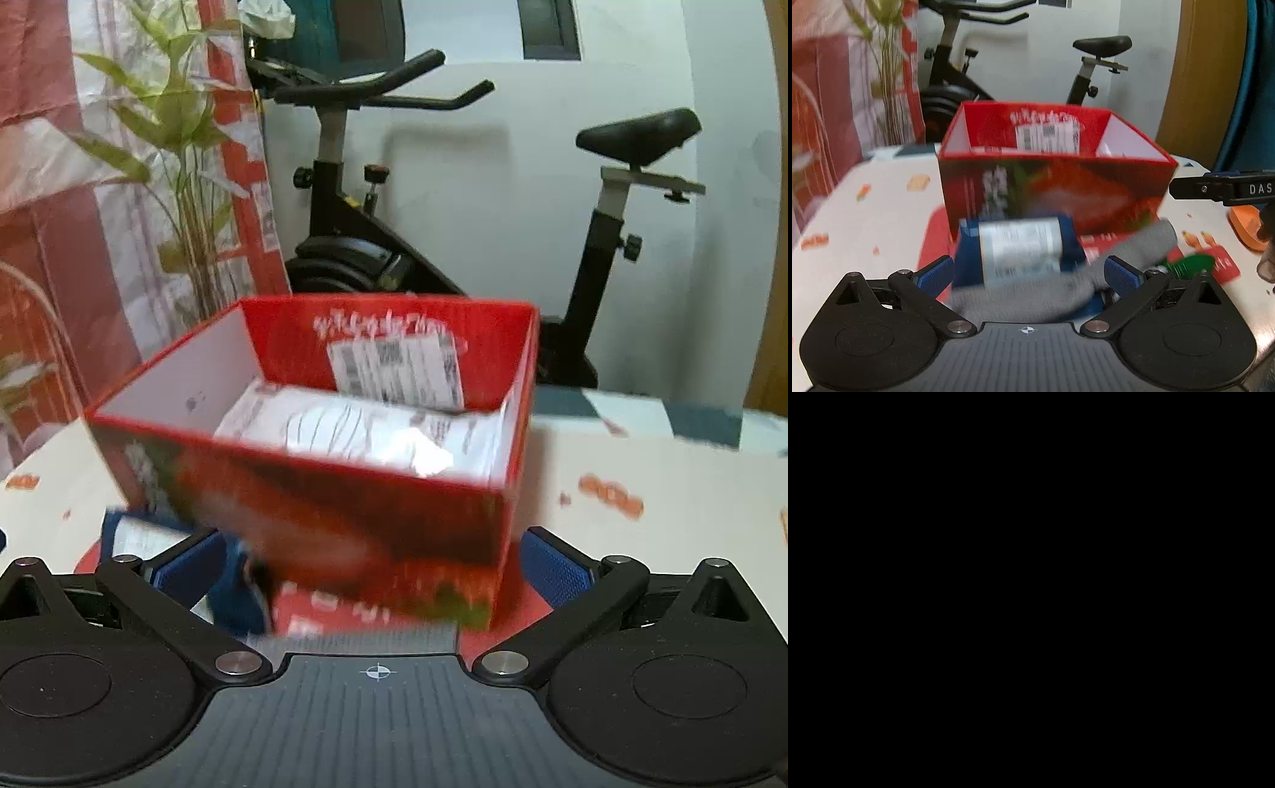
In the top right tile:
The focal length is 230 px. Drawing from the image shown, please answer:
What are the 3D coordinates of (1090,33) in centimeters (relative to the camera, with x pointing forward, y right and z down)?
(97.1, 29.9, -85.1)

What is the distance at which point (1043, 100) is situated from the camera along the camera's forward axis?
3.836 ft

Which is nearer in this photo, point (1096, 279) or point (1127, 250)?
point (1096, 279)

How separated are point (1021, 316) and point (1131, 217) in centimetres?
21.5

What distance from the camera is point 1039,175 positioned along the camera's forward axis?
0.253 metres

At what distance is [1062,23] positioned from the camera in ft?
3.085

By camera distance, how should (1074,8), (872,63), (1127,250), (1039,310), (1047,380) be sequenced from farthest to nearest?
(1074,8)
(872,63)
(1127,250)
(1039,310)
(1047,380)

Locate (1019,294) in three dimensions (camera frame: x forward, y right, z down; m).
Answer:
(0.207, -0.013, 0.093)

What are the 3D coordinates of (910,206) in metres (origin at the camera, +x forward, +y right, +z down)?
(0.347, -0.202, 0.015)

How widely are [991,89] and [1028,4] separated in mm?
611

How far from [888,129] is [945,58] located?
0.405 m

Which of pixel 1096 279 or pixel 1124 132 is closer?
pixel 1096 279

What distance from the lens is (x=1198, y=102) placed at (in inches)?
24.02

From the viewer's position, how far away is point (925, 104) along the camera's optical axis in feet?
2.774

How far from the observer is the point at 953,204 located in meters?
0.260

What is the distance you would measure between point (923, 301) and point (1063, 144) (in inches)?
17.35

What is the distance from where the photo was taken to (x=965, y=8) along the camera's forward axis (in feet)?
1.688

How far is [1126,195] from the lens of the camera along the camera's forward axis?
29.0cm

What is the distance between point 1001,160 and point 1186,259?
0.836ft

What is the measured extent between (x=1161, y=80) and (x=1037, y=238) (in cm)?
80.0

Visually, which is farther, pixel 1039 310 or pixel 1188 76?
pixel 1188 76

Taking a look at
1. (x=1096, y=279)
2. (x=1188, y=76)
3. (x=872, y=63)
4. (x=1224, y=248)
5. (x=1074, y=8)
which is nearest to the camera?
(x=1096, y=279)

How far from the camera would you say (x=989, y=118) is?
0.422 m
